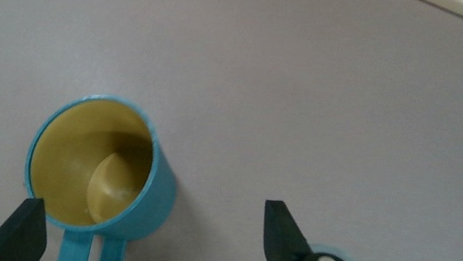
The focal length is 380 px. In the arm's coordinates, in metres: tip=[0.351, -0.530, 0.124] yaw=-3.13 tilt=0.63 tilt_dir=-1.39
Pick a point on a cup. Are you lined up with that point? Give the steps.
Cup: at (99, 170)
Where the gripper would land, going straight down: (189, 253)
Error right in the image ≈ -0.074 m
Error up in the image ≈ 0.066 m
Image right, in the arm's axes = (cos(yaw), sin(yaw)) = (cos(-3.13), sin(-3.13)) = (-1.000, -0.012)
Image up, in the arm's axes = (-sin(yaw), cos(yaw)) = (0.012, -1.000)
Move = error right × image right + error up × image up = -0.074 × (-1.000, -0.012) + 0.066 × (0.012, -1.000) = (0.075, -0.065) m
New position = tip + move = (0.351, -0.530) + (0.075, -0.065) = (0.426, -0.595) m
Distance to move = √(0.075² + (-0.065)²) = 0.099 m
Lined up (within 0.02 m)? 0.099 ≥ 0.02, so no
